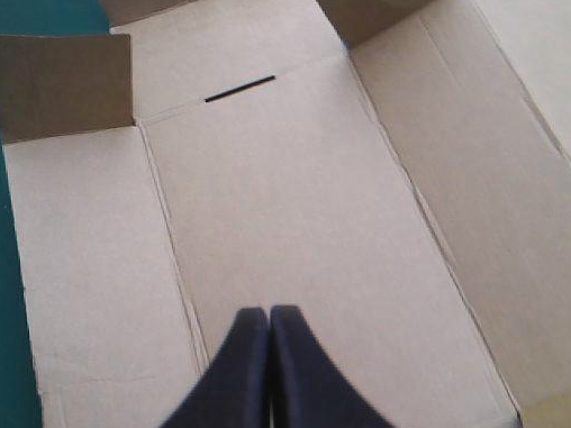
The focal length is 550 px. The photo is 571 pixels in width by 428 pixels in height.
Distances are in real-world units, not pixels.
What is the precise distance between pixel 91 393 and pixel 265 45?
29.2cm

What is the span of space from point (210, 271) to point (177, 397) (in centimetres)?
8.4

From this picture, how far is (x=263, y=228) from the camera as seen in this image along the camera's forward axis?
39.4 cm

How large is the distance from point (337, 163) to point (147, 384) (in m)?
0.201

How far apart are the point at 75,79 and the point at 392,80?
0.234 meters

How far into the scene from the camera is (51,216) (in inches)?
16.24

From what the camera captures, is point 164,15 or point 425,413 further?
point 164,15

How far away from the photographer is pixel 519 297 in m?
0.360

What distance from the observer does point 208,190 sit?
1.339ft

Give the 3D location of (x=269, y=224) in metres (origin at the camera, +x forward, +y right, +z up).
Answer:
(0.395, -0.012, -0.007)

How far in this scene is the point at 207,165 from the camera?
0.416m

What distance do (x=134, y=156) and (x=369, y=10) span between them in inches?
8.35

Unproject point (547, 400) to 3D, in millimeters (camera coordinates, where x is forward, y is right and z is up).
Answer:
(336, 152, -109)

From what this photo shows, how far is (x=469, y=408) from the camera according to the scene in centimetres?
34.1

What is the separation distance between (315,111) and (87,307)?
21.9 cm

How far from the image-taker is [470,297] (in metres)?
0.363

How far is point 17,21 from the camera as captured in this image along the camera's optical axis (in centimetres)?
51.8

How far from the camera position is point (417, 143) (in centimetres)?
40.2

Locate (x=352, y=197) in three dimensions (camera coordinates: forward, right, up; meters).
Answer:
(0.396, 0.047, 0.012)
